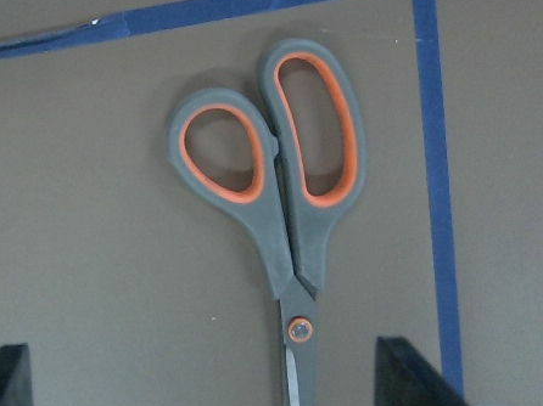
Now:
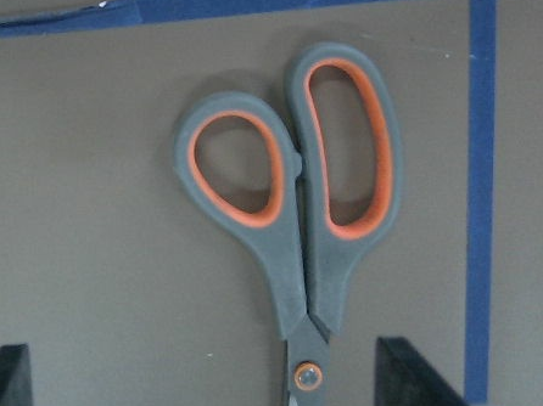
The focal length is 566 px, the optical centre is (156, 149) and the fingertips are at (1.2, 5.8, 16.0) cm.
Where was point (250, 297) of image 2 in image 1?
[244, 265]
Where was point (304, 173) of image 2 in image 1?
[281, 153]
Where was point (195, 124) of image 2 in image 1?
[183, 118]
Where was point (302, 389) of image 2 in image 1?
[296, 341]
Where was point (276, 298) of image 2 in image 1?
[267, 263]
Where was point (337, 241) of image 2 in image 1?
[315, 209]
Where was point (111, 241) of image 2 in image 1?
[119, 226]
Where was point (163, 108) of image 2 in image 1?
[155, 107]
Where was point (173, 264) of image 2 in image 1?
[175, 241]
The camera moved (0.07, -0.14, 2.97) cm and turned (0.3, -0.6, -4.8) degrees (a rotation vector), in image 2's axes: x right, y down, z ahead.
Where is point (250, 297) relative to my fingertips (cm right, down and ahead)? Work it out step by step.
Same point in image 1: (244, 265)
Lens distortion: small, but the parallax is too slight for a reliable depth
Depth by eye ≈ 21.0 cm
Right of the camera = (x - centre x) · depth / focal length = (250 - 156) · 21.0 / 566 = 3.5 cm
Down from the camera = (y - centre y) · depth / focal length = (297 - 149) · 21.0 / 566 = 5.5 cm
From the fingertips = (right, down, depth) - fingertips = (3.5, 5.5, 21.0) - (1.2, 5.8, 16.0) = (2.3, -0.3, 5.0) cm
If I closed now, would that point be between the fingertips? no
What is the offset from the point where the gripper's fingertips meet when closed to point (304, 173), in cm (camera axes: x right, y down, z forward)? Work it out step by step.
Same point in image 1: (281, 153)
Lens distortion: small
Corrected for the turn = (281, 153) rotated by (-0.3, 0.6, 4.8) degrees = (286, 167)
Parallax in x = 286 - 304 = -18 px
Pixels from centre = 286 - 156 = 130 px
Depth = (focal length · move right - pixels from centre · move ahead) / parallax = (566 · 0.07 - 130 · 2.97) / (-18) = (39.62 - 386.1) / (-18) = -346.48 / (-18) = 19.2 cm
Right of the camera = (x - centre x) · depth / focal length = (304 - 156) · 19.2 / 566 = 5.0 cm
Down from the camera = (y - centre y) · depth / focal length = (173 - 149) · 19.2 / 566 = 0.8 cm
From the fingertips = (right, down, depth) - fingertips = (5.0, 0.8, 19.2) - (1.2, 5.8, 16.0) = (3.8, -5.0, 3.2) cm
If I closed now, would that point be between the fingertips? no
